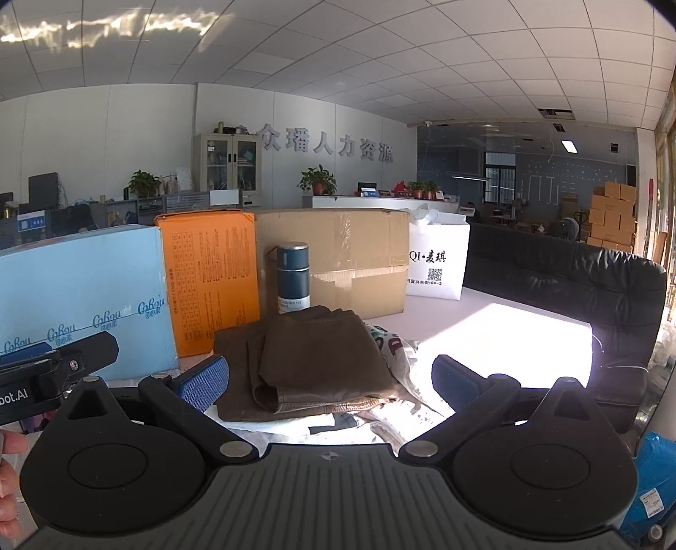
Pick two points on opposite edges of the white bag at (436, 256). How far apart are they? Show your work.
True span: about 26.8 cm
Endpoints: (432, 297), (441, 212)
Span in pixels = sqrt((441 - 432)^2 + (297 - 212)^2) = 85 px
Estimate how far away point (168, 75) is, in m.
2.903
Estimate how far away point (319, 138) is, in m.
4.684
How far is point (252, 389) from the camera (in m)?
0.407
